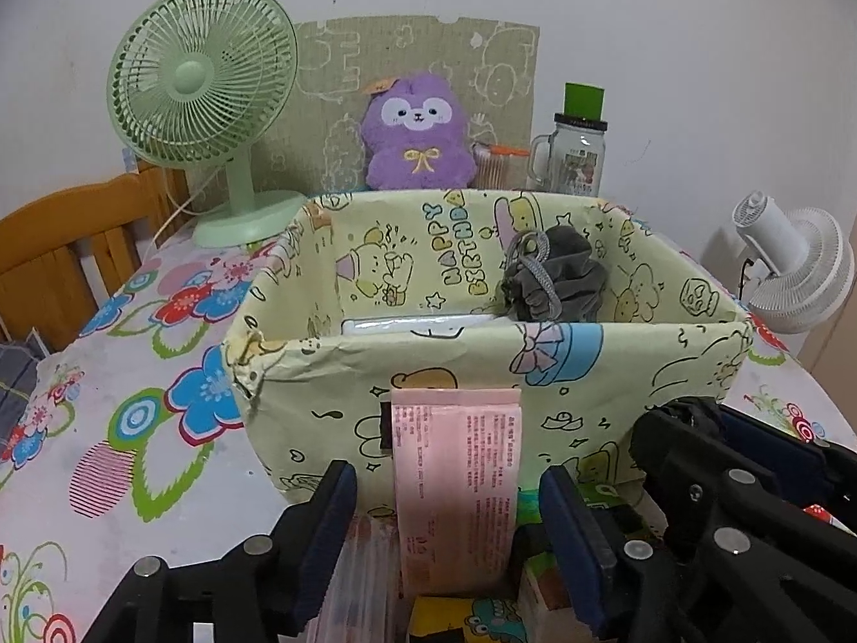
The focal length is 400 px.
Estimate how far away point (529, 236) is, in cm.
23.2
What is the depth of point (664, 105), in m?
0.510
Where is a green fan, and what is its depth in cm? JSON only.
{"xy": [202, 72], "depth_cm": 24.5}
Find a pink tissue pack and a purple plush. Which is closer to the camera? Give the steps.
Pink tissue pack: pixel (457, 441), depth ≈ 11.6 cm
Purple plush: pixel (414, 127), depth ≈ 43.0 cm
Comparison: 11.6 < 43.0
Closer: pink tissue pack
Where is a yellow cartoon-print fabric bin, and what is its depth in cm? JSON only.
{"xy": [399, 252], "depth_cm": 23.9}
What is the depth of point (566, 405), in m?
0.130
